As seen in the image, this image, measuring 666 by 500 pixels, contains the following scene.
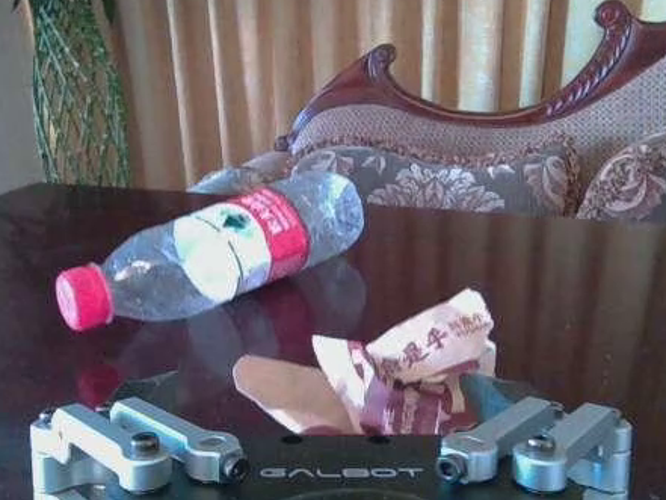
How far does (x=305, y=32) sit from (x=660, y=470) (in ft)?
7.362

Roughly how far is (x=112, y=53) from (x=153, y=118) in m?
0.325

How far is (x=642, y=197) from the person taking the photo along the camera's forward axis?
4.128 ft

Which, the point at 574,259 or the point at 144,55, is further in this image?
the point at 144,55

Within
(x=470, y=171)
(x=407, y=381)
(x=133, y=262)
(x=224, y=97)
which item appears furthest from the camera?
(x=224, y=97)

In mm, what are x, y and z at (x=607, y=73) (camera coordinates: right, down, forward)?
(676, -436, 1494)

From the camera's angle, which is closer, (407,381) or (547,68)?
(407,381)

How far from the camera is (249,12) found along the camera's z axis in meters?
2.300

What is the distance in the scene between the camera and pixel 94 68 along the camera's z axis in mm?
1875

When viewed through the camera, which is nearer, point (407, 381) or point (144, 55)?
point (407, 381)

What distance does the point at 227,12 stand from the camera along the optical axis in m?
2.326

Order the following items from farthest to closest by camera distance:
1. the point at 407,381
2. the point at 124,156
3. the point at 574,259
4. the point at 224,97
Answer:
the point at 224,97 > the point at 124,156 > the point at 574,259 > the point at 407,381

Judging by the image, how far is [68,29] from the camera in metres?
1.802

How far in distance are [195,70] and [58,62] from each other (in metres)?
0.739

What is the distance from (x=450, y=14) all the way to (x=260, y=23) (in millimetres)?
737

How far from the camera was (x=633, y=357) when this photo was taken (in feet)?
0.968

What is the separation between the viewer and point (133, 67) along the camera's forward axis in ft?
8.332

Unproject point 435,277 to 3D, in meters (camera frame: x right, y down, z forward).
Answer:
(0.066, 0.018, 0.391)

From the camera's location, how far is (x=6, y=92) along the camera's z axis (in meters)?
2.541

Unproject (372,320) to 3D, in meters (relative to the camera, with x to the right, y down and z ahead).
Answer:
(0.022, 0.040, 0.340)

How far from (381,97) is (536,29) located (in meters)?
0.677

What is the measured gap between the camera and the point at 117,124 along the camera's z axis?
77.08 inches

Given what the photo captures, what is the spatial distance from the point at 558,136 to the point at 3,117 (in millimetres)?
2314
